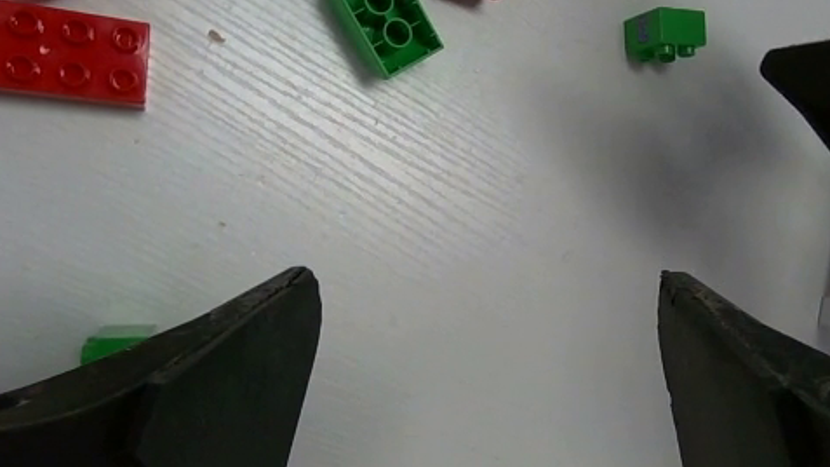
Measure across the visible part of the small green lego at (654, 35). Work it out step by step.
Physical size ≈ 4.4 cm
Endpoints: (623, 35), (705, 35)
Size in pixels = 705 − 623 = 82 px
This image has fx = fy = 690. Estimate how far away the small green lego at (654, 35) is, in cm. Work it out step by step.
Depth = focal length × physical size / size in pixels = 690 × 4.4 / 82 = 37.0 cm
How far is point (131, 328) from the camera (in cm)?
26.8
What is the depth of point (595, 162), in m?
0.376
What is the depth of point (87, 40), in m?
0.251
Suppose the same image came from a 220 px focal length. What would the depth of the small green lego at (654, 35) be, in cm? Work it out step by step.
Depth = focal length × physical size / size in pixels = 220 × 4.4 / 82 = 11.8 cm
